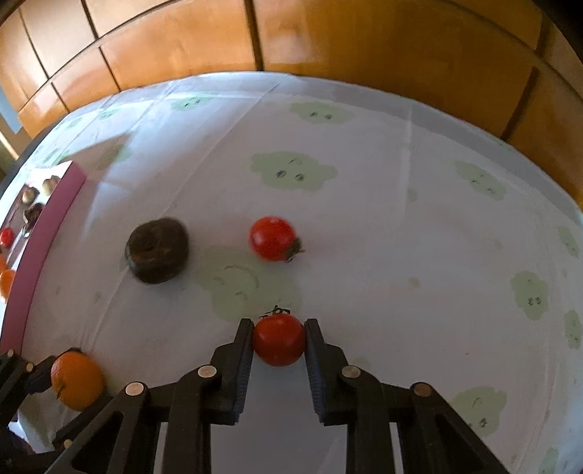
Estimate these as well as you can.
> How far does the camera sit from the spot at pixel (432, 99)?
approximately 24.9 centimeters
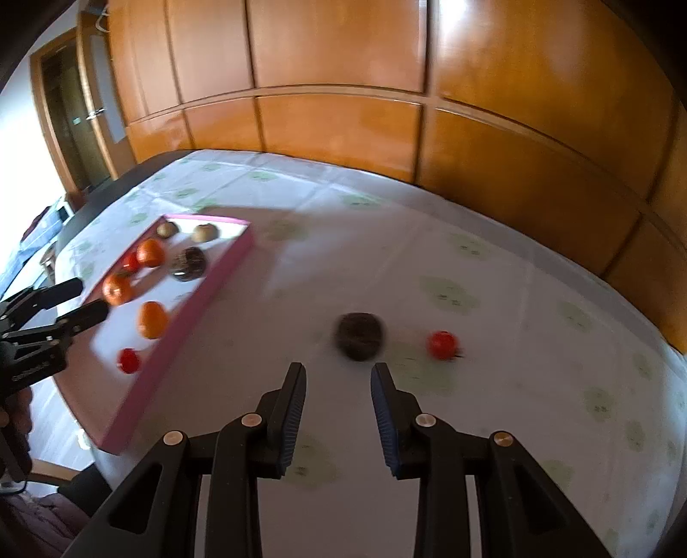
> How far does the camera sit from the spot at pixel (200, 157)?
approximately 57.4 centimeters
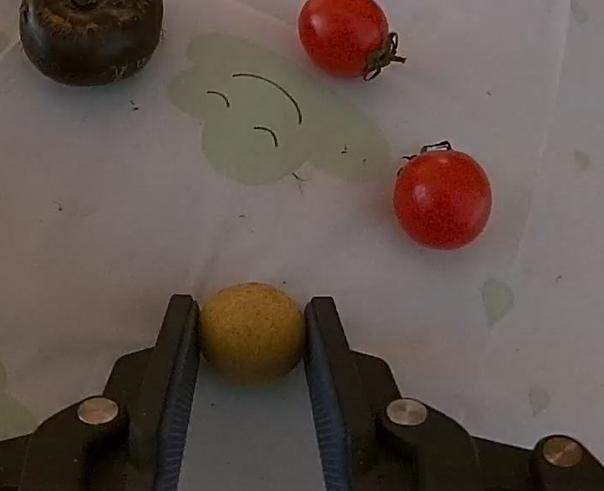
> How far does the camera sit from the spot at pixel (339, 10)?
approximately 13.6 centimeters
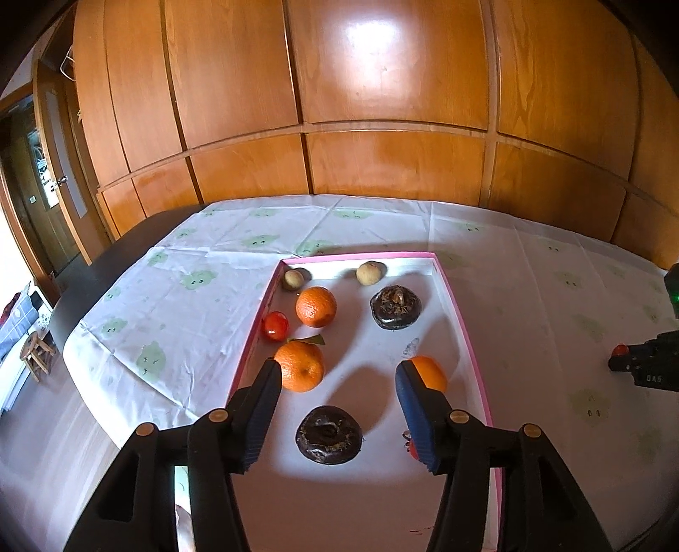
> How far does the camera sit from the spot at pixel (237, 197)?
approximately 63.8 centimeters
